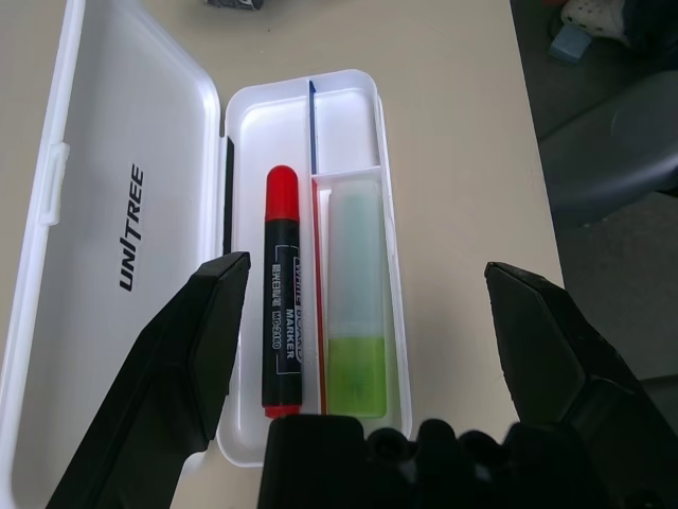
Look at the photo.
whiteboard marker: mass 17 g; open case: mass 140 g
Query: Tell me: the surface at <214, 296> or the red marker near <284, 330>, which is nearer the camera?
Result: the surface at <214, 296>
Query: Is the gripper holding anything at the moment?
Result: No, it looks empty
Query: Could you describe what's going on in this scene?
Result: An open case with UNITREE printed inside its lid lies on a beige tabletop, holding a whiteboard marker and a translucent and green item in separate compartments. Two dark gripper fingers reach in from the bottom of the view, one on each side of the case's tray. Beyond the table's right edge there is a dark floor with part of a grey object and what looks like a shoe.
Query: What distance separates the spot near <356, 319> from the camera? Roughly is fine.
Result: 19cm
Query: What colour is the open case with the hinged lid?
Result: White
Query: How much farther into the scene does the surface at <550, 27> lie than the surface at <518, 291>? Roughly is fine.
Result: 98cm
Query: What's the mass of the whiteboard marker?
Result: 17 g
